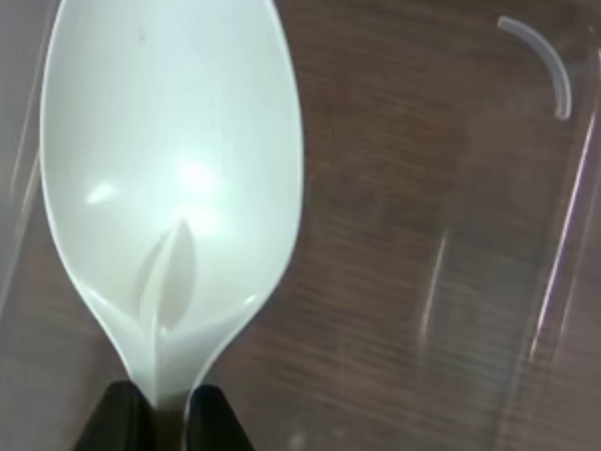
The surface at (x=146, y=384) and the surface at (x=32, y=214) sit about eleven centimetres from each other.
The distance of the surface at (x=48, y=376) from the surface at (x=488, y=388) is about twelve centimetres.
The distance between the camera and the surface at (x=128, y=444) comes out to seven centimetres.
